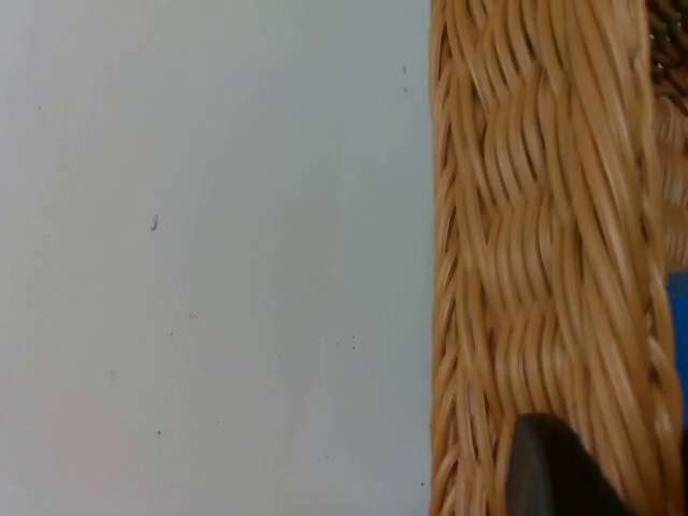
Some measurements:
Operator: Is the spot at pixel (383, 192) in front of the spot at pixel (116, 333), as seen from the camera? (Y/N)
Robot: N
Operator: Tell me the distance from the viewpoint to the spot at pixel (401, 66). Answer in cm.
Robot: 34.3 cm
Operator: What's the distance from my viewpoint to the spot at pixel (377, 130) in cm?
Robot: 32.9 cm
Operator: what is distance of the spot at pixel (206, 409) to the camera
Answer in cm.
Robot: 26.0 cm
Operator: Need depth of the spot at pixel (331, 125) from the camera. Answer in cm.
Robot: 31.2 cm
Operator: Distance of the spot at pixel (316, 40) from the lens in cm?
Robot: 31.3 cm
